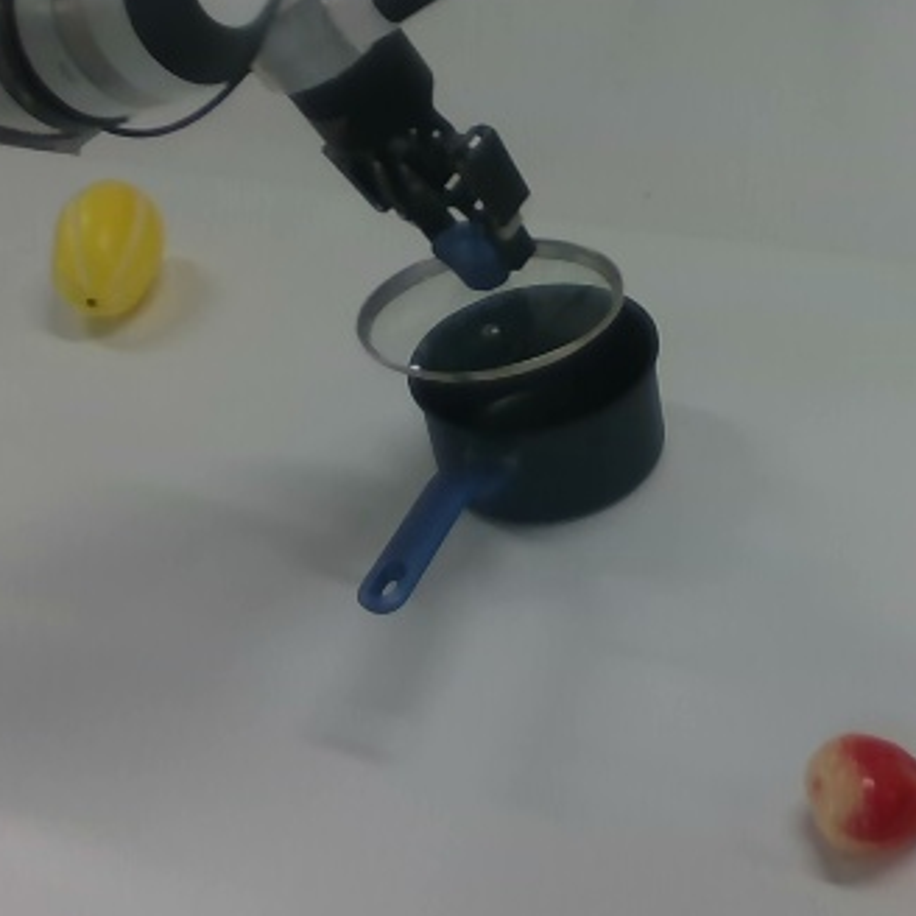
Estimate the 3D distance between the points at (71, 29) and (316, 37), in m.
0.142
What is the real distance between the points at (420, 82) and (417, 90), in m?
0.005
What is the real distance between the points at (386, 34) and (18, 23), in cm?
20.7
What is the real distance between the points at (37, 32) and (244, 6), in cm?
9.9
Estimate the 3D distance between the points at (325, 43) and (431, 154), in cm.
9.6
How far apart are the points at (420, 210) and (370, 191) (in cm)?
3.3
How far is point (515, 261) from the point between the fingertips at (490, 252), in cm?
3.8
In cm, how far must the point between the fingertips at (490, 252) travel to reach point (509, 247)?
4.1
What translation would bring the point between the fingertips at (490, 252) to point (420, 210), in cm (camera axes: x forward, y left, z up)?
-0.3, 4.3, 2.6
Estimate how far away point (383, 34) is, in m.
0.947
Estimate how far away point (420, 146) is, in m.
0.967
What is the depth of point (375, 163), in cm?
99.7
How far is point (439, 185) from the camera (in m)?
0.986
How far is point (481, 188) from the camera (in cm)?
96.3
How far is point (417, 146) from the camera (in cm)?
96.9
